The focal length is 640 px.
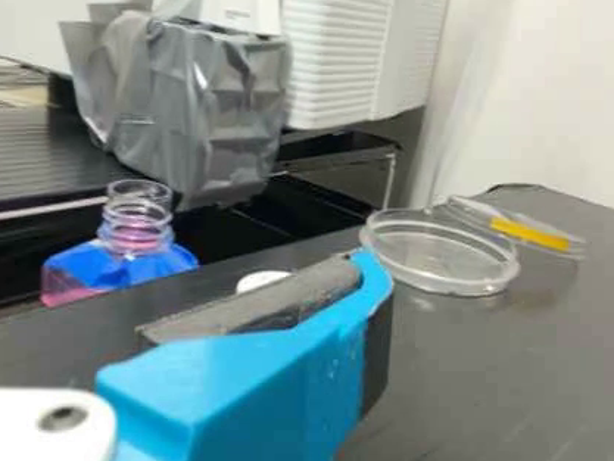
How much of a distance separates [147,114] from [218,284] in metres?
0.19

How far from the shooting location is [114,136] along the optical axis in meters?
0.50

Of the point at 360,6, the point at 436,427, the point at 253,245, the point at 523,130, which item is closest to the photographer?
the point at 436,427

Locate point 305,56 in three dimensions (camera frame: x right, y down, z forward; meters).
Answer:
(-0.001, -0.136, 0.492)

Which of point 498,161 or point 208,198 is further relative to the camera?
point 498,161

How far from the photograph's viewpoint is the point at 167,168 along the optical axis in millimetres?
455

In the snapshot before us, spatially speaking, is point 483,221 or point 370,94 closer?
point 483,221

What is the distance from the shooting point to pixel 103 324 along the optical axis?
0.27 m

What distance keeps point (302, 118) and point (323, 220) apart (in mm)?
314

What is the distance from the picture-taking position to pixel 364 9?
53.4 cm

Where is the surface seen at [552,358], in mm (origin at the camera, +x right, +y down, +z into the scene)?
(115, 59, 309)

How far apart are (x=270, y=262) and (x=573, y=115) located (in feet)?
1.62

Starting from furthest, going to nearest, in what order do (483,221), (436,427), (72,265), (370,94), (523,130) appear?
(523,130) → (370,94) → (483,221) → (72,265) → (436,427)

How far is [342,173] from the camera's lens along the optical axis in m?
0.79

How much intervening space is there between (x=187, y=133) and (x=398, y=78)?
0.29 m

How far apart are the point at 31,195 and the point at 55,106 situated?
296 millimetres

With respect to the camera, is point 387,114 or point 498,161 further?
point 498,161

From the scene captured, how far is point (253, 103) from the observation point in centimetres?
46.4

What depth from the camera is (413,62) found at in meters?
0.69

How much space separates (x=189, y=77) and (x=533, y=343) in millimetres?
270

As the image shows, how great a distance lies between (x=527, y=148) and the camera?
74.7cm

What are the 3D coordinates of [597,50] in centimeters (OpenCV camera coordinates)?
(30.8, -19.2, 68.3)

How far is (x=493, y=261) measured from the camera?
40.5 cm
